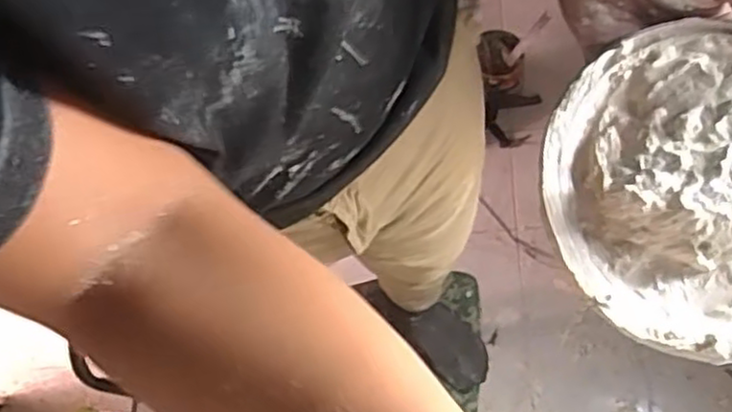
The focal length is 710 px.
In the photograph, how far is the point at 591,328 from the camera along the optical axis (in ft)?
5.881

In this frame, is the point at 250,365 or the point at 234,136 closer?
the point at 250,365

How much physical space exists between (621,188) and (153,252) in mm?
218

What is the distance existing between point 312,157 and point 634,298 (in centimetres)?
20.3

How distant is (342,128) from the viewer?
1.424ft

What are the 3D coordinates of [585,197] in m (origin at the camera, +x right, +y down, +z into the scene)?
(0.114, -0.004, 0.357)

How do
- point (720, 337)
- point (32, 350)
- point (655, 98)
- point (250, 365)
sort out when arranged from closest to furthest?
point (250, 365)
point (720, 337)
point (655, 98)
point (32, 350)

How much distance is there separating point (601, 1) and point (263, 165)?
0.666ft

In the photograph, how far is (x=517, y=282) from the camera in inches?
81.11

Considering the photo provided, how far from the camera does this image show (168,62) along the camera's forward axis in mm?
283

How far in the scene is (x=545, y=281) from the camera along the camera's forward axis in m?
1.986

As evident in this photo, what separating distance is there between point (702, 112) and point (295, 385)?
0.808ft

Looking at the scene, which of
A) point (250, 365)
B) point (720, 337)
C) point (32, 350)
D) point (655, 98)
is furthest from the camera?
point (32, 350)

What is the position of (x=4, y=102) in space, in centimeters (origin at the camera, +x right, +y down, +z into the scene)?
(-11.7, -3.3, 25.6)

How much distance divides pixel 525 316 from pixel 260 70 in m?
1.846

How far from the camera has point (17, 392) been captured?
6.929ft

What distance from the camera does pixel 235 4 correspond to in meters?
0.300

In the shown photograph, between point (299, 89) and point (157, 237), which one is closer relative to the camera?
point (157, 237)

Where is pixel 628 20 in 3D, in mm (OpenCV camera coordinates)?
(146, -102, 387)

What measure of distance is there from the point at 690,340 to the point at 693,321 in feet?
0.037

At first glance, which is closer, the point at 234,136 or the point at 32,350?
the point at 234,136

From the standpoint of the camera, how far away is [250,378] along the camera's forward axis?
0.271m

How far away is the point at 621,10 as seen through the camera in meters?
0.388
